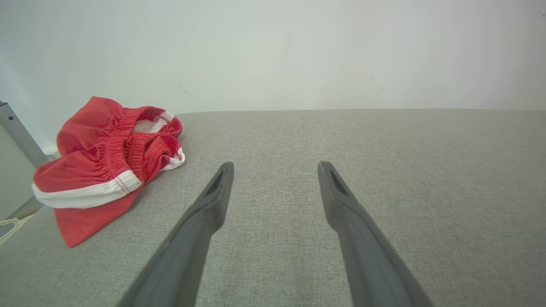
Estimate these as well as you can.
Please tell me how long the red garment is.
Roughly 203 mm

open gripper how much for the red garment?
Roughly 119 mm

